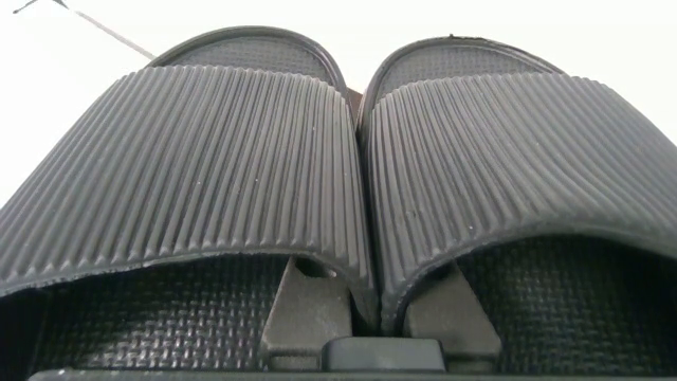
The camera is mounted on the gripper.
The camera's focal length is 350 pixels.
**Which lies at a shorter distance from the camera: pixel (535, 39) or pixel (188, 19)?
Options: pixel (188, 19) | pixel (535, 39)**
pixel (535, 39)

**How far off is pixel (276, 15) from whoever took this picture?
Options: 42.0 centimeters | 91.3 centimeters | 198.7 centimeters**
42.0 centimeters

**What distance is there between pixel (188, 19) and pixel (276, 15)?
Options: 11.3 centimeters | 7.6 centimeters**
11.3 centimeters

